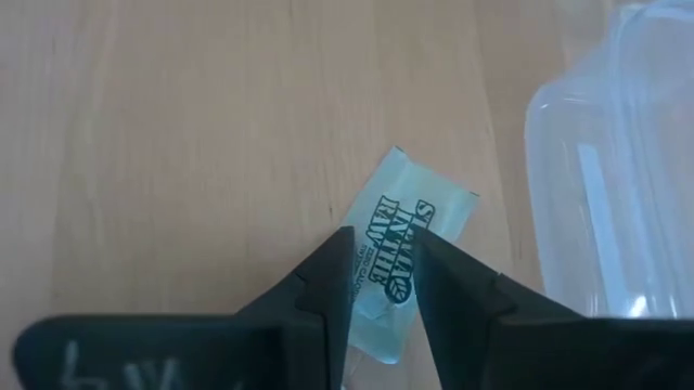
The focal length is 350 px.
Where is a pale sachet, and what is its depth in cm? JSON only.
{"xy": [408, 198], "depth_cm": 11.0}
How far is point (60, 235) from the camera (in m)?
0.079
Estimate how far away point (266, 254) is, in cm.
9.4
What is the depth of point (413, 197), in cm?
11.1
